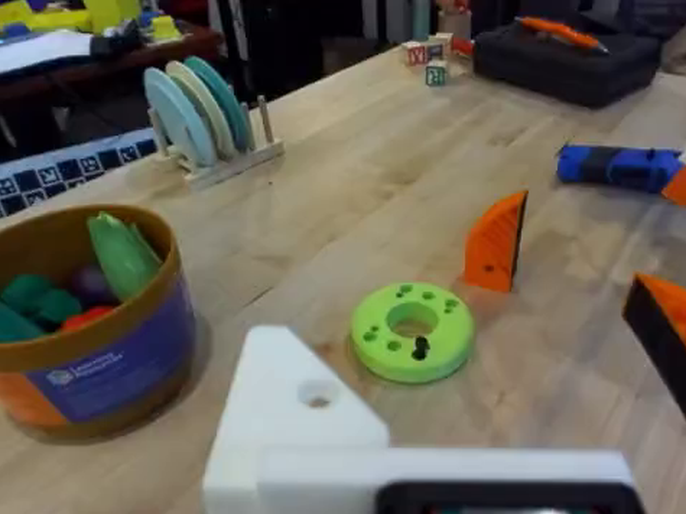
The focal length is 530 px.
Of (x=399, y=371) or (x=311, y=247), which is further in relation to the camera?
(x=311, y=247)

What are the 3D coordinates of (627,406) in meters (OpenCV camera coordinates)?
(0.184, 0.097, 0.326)

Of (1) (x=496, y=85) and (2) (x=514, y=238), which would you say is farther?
(1) (x=496, y=85)

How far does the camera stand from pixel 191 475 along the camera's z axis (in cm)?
31.9

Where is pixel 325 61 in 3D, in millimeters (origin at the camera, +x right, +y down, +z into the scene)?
(-78, -925, 2513)

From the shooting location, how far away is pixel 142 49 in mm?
1447

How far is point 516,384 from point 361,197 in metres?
0.280

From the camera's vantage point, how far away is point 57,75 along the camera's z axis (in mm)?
1334

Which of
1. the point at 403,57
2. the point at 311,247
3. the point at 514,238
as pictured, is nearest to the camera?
the point at 514,238

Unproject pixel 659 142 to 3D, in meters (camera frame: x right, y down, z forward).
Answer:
(0.387, -0.141, 0.616)

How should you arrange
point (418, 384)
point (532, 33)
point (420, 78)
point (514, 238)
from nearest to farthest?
point (418, 384)
point (514, 238)
point (532, 33)
point (420, 78)

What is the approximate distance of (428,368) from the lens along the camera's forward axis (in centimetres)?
34.7

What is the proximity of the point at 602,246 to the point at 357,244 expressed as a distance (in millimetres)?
225

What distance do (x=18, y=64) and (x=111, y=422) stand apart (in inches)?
49.98

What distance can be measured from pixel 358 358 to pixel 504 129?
431 millimetres

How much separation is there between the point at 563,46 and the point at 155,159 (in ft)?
1.863

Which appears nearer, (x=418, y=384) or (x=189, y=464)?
(x=189, y=464)

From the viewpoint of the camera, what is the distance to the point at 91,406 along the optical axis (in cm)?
32.1

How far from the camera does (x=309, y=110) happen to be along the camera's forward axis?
0.765m

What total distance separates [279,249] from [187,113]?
0.594ft

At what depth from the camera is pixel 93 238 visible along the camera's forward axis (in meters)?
0.362

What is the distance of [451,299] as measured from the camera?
39.3 cm

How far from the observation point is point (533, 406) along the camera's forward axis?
33.3cm
